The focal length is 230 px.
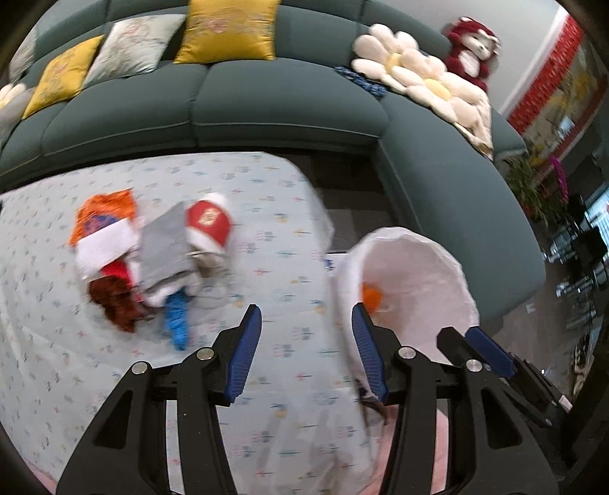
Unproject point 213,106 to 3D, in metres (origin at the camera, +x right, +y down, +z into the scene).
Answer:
(-0.288, -0.441, 0.596)

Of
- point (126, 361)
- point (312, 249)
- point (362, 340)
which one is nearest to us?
point (362, 340)

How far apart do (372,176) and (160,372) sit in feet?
4.006

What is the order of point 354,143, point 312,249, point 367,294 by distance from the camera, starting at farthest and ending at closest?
point 354,143 > point 367,294 > point 312,249

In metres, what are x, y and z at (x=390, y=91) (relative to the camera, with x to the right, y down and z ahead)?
(0.419, -0.767, 0.915)

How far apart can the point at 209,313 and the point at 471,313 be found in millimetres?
403

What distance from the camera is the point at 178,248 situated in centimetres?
21.9

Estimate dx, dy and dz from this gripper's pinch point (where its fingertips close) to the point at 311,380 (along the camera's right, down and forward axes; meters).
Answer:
(0.008, 0.118, 0.107)

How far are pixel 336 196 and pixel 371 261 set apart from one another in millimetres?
692

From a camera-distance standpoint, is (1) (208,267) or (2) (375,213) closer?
(1) (208,267)

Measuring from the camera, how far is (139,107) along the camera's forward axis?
516mm

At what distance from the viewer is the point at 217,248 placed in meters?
0.260

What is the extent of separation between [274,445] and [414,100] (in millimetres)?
1316

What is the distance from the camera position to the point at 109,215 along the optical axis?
260mm

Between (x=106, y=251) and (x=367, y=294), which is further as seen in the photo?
(x=367, y=294)

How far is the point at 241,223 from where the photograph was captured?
31.9 centimetres

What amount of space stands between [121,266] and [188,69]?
2.890 ft

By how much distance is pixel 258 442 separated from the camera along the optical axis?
0.187 metres

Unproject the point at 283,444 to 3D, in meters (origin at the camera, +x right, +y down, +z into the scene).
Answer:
(-0.024, 0.220, 0.192)

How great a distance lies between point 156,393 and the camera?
6.1 centimetres

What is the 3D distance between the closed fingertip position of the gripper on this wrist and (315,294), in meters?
0.164

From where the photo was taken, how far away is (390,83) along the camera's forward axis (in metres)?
0.908

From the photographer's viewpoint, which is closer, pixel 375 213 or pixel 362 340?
pixel 362 340

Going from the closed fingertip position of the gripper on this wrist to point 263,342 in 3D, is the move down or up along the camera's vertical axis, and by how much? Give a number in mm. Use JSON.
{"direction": "down", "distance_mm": 74}

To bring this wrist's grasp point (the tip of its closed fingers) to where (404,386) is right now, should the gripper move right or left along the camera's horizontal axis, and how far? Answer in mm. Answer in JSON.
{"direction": "right", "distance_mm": 34}

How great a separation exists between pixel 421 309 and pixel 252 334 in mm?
415

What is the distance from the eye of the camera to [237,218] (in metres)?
0.321
